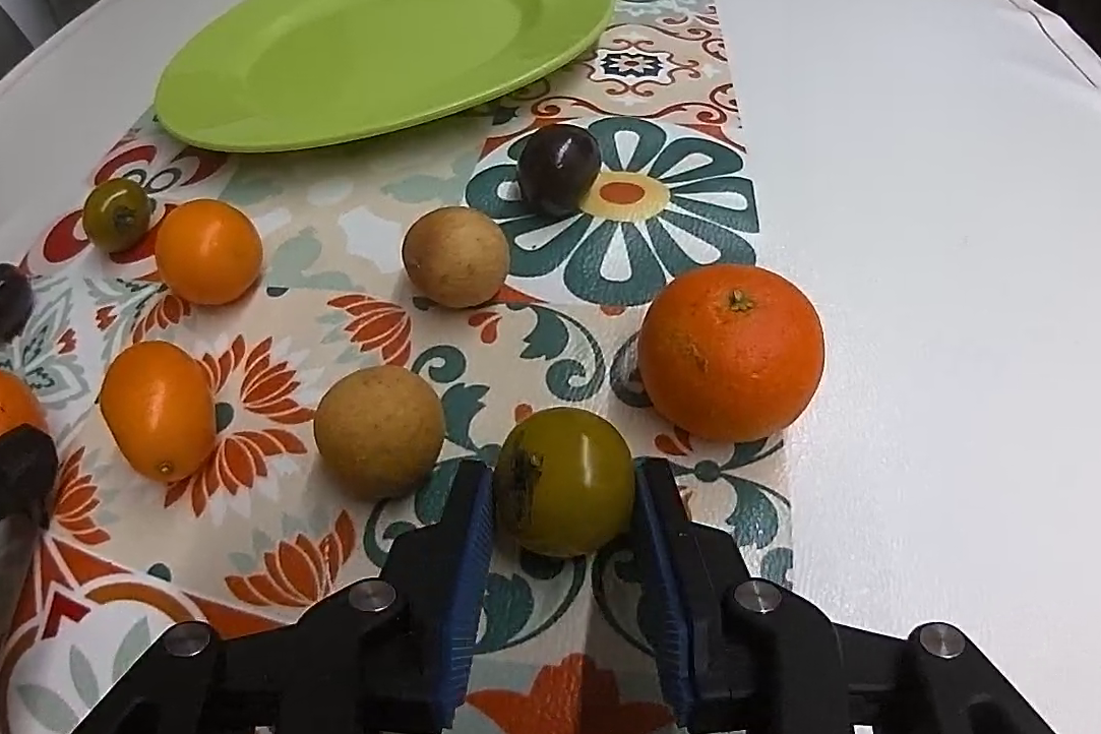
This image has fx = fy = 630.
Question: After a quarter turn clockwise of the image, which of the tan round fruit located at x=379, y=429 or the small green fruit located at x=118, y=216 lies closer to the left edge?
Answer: the tan round fruit

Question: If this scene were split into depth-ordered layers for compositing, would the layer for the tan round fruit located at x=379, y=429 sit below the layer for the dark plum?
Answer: no

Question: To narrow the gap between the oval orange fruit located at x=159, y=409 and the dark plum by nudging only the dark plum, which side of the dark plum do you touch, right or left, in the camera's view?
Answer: right

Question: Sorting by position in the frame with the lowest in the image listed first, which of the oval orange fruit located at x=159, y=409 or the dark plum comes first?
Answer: the oval orange fruit

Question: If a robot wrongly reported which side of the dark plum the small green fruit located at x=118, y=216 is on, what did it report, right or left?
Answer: right

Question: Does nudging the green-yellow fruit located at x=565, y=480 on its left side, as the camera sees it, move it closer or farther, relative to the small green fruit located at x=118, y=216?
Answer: farther

